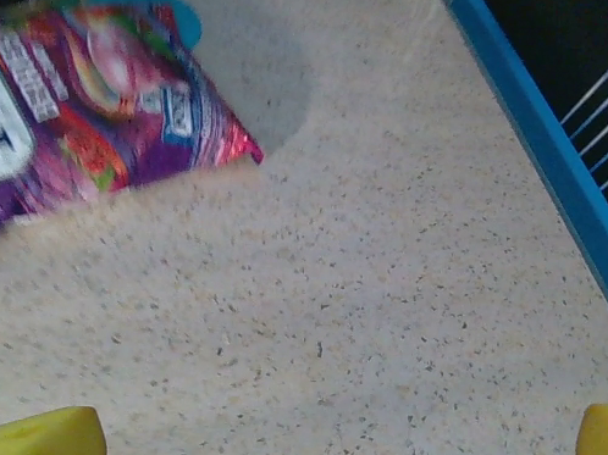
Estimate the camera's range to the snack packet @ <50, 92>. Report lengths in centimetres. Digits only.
23.5
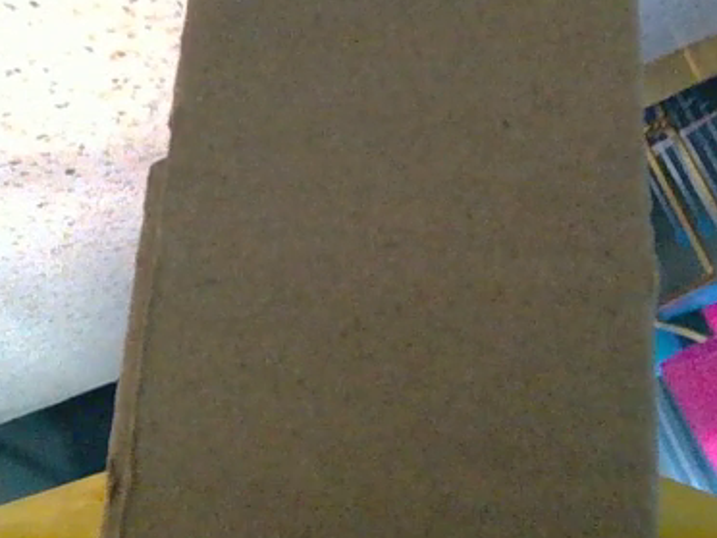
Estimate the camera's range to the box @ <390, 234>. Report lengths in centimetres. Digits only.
6.3
